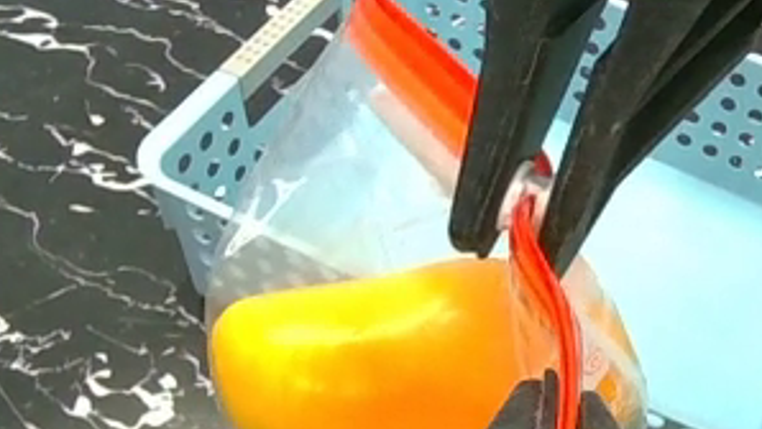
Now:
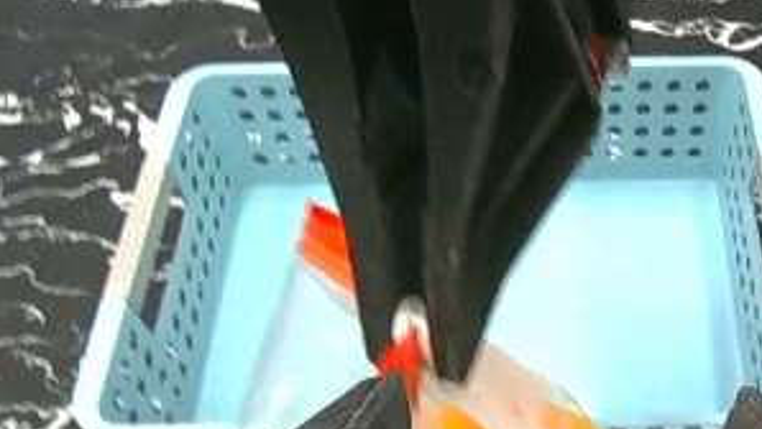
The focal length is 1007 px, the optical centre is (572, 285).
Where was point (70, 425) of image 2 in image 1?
[148, 185]
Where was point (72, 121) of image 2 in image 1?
out of view
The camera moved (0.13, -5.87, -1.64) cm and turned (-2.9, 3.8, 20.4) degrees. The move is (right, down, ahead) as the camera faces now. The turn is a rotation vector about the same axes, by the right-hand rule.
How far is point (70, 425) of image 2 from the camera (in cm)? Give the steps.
Same point in image 1: (148, 185)
Lens distortion: small
Without the rotation = (148, 185) rotated by (2.9, -3.8, -20.4) degrees = (49, 302)
Disparity in y = 302 − 425 = -123 px
Pixels from centre = 302 − 285 = 17 px
Depth = (focal length × move down − pixels from centre × move ahead) / disparity = (1007 × (-5.87) − 17 × (-1.64)) / (-123) = (-5911.09 − (-27.88)) / (-123) = -5883.21 / (-123) = 47.8 cm
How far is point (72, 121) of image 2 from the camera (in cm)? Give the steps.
Same point in image 1: out of view, so can't triangulate
Depth ≈ 59.9 cm
